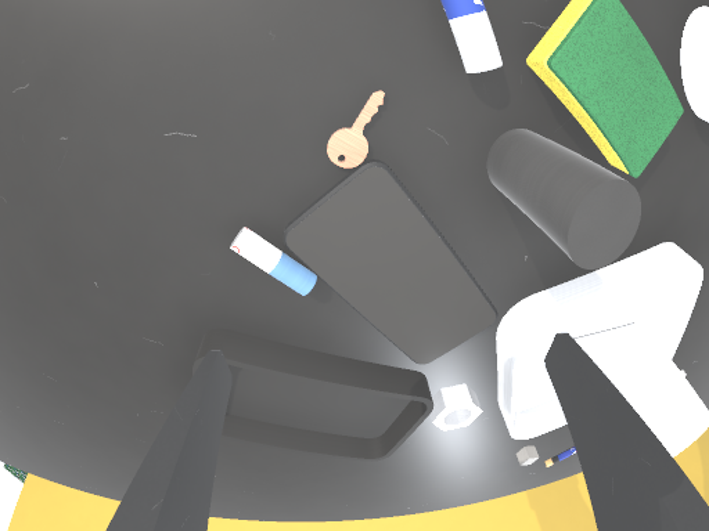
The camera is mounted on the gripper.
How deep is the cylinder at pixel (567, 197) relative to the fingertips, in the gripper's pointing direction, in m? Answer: The approach-axis offset between the TCP and the cylinder at pixel (567, 197) is 0.047 meters.
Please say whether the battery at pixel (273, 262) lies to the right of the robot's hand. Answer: no
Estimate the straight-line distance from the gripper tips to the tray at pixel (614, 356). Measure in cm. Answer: The tray at pixel (614, 356) sits 32.3 centimeters from the gripper's fingertips.
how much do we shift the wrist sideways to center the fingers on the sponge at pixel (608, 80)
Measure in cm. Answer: The arm's lateral step to align the jaws with the sponge at pixel (608, 80) is 11.6 centimeters to the right.
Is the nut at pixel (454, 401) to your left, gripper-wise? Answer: no
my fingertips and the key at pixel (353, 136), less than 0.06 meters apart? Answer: no
